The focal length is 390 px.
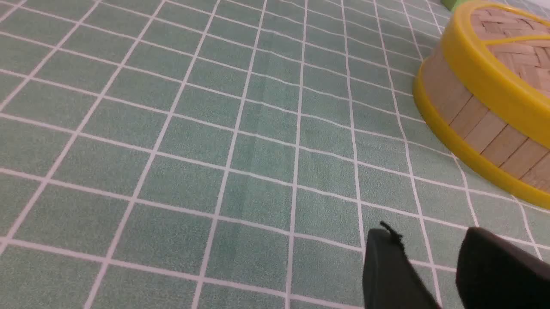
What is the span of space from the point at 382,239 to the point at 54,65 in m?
0.265

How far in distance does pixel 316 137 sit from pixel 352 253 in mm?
100

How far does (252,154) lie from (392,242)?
0.573 ft

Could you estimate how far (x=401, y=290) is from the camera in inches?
3.36

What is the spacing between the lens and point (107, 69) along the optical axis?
286mm

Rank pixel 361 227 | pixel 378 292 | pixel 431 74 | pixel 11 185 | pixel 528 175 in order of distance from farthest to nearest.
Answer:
pixel 431 74, pixel 528 175, pixel 361 227, pixel 11 185, pixel 378 292

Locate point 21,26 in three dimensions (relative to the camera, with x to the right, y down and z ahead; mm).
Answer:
(-191, -99, 290)

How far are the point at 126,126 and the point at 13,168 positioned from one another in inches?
2.66

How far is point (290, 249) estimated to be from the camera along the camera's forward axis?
227mm

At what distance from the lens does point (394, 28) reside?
48.8 cm

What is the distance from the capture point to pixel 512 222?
30.1 cm

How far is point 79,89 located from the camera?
26.5 centimetres

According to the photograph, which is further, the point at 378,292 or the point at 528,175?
the point at 528,175

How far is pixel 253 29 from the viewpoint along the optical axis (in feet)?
1.268

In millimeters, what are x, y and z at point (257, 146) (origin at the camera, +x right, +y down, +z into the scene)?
(-14, -10, 278)

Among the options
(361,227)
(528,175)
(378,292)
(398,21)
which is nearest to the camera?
(378,292)

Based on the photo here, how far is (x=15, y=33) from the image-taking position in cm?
28.4

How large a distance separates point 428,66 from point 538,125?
0.358ft

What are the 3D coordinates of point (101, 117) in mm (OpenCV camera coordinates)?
(-114, -27, 253)

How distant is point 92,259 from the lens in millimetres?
191

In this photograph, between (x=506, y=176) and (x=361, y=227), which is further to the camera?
(x=506, y=176)

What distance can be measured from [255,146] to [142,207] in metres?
0.092
